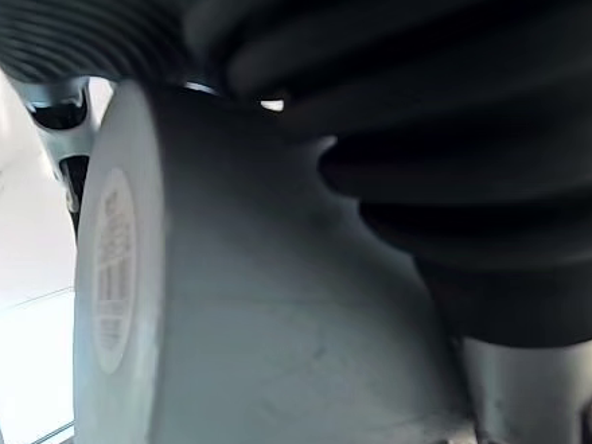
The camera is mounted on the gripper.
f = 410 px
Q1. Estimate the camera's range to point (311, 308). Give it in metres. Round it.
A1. 0.07 metres

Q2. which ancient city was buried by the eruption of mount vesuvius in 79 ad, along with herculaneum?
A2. it was pompeii.

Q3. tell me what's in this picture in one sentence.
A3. a close-up of a smooth grey-white rounded object, maybe a cup seen from its base, between black ribbed gripper fingers, with a bright white background on the left.

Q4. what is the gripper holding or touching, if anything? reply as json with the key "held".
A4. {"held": "a smooth grey-white rounded object with an oval mark on its flat end"}

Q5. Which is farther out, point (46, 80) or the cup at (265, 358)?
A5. Point (46, 80)

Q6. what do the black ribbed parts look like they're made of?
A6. they look like they're made of rubber or a soft plastic.

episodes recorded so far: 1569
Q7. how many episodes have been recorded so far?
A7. 1569 episodes have been recorded so far.

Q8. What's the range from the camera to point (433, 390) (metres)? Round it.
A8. 0.08 metres

